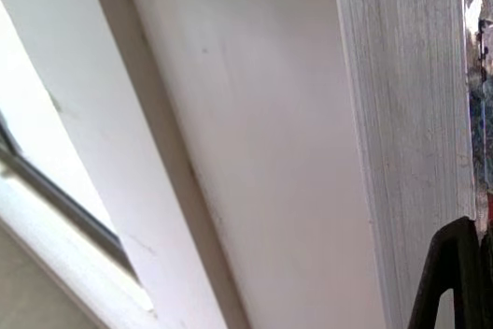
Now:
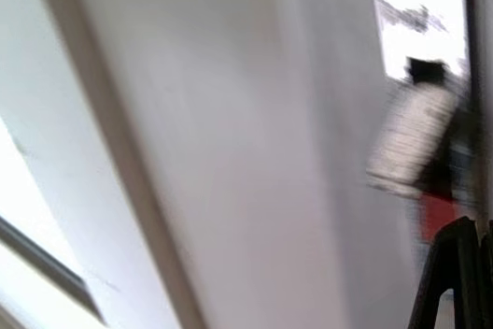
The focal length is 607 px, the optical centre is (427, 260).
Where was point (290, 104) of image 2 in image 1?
[331, 71]
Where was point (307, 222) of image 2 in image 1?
[344, 195]
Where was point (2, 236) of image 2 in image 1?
[43, 192]
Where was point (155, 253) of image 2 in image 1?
[190, 218]
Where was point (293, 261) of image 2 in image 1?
[328, 233]
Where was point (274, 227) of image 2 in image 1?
[310, 198]
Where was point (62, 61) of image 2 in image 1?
[99, 19]
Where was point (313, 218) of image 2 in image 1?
[350, 190]
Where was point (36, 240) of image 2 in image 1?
[76, 198]
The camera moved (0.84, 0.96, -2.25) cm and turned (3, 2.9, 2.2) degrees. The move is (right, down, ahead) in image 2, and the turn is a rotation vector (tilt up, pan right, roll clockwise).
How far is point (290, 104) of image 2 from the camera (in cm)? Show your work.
Match in image 1: (331, 71)
Lens distortion: small
Without the rotation = (331, 71) rotated by (-3, -2.9, -2.2) degrees = (294, 108)
Shift in x = 294 - 290 = 4 px, too small to triangulate
Estimated depth ≈ 53.4 cm
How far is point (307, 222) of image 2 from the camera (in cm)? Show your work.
Match in image 1: (344, 195)
Lens distortion: small
Without the rotation = (344, 195) rotated by (-3, -2.9, -2.2) degrees = (311, 230)
Shift in y = 230 - 222 = 8 px, too small to triangulate
Estimated depth ≈ 61.5 cm
